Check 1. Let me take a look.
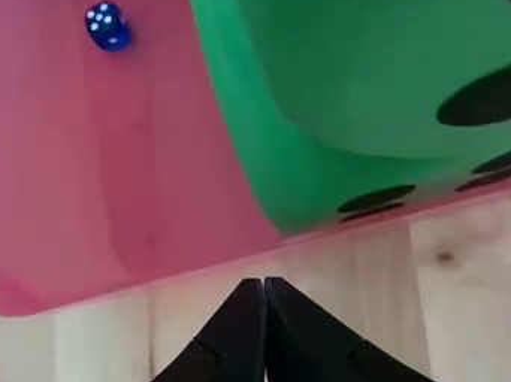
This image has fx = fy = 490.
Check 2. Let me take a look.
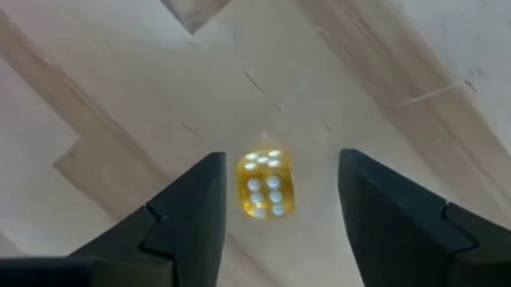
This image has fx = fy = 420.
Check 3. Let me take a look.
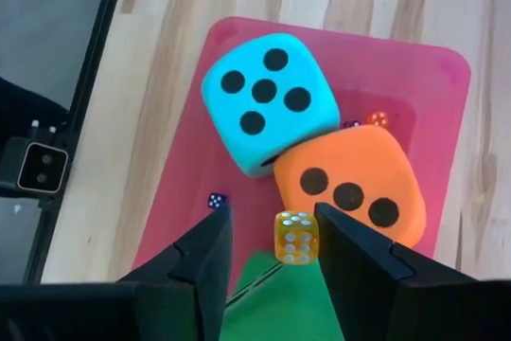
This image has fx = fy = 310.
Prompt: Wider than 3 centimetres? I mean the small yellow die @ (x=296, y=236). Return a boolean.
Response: false

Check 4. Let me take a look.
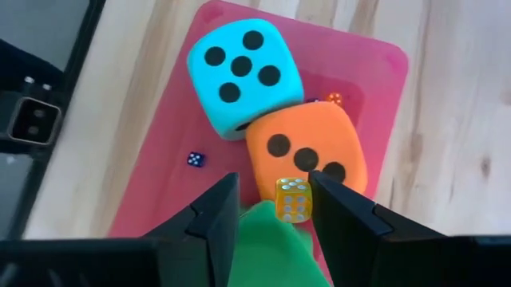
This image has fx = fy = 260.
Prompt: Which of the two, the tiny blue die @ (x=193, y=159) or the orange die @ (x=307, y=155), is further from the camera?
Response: the tiny blue die

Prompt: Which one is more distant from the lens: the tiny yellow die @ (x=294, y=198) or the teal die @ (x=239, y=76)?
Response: the teal die

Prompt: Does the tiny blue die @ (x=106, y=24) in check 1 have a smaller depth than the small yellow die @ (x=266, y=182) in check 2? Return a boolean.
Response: false

